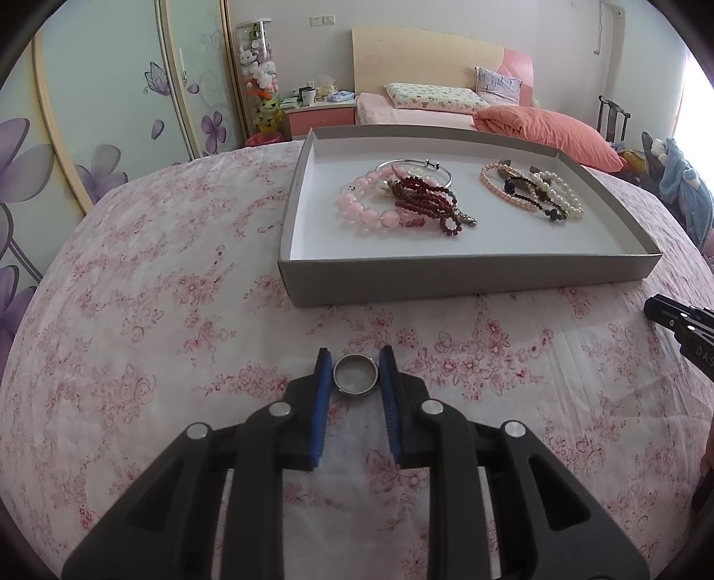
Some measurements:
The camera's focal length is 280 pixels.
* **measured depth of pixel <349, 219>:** 196mm
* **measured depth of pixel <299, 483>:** 93mm
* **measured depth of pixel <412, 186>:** 206mm
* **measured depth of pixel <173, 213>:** 227mm
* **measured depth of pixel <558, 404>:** 105mm
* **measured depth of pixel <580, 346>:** 124mm
